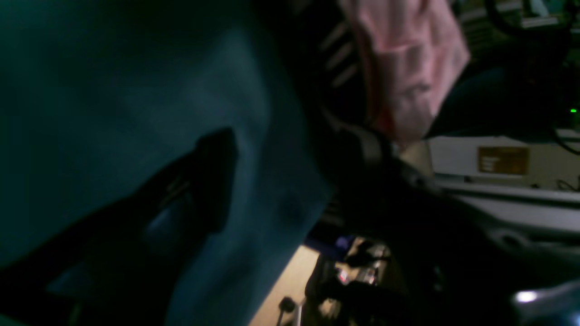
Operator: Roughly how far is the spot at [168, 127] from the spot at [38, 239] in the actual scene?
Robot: 4.8 cm
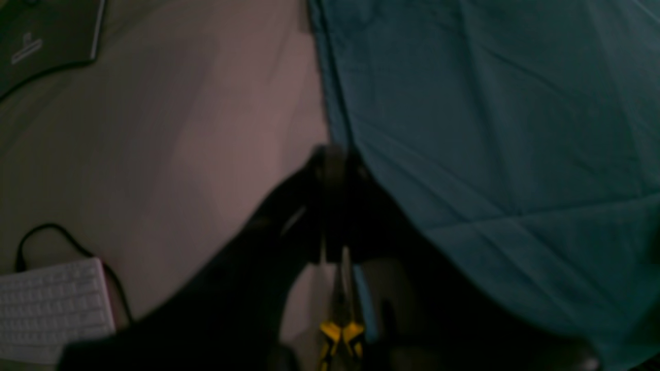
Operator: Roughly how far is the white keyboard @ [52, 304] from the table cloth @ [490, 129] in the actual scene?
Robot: 54.5 cm
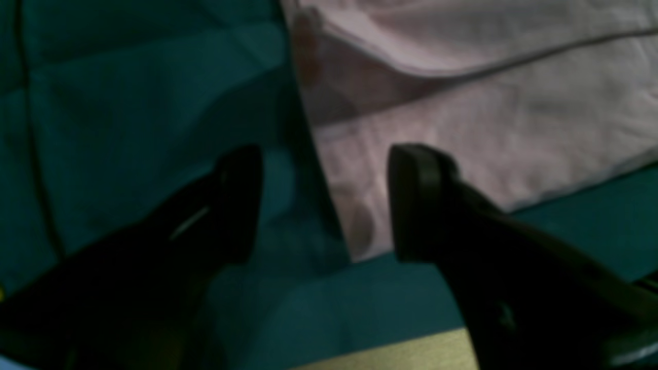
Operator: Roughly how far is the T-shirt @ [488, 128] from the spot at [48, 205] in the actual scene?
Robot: 21.9 cm
